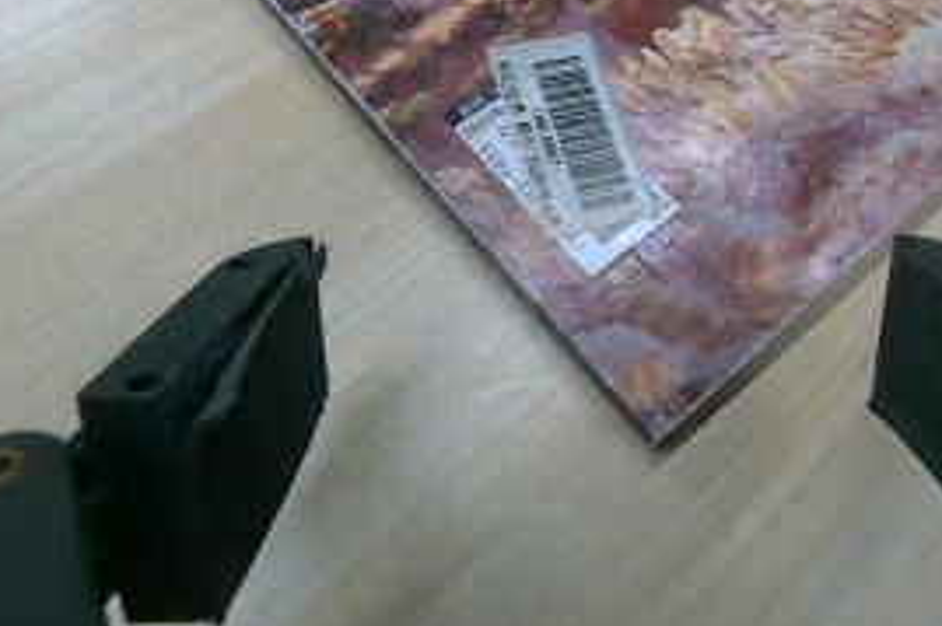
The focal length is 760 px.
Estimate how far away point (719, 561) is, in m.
0.106
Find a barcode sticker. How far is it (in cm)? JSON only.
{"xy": [586, 187], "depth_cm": 12.6}
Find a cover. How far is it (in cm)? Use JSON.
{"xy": [688, 22], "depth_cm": 14.4}
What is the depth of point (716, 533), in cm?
10.8
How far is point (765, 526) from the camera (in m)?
0.109
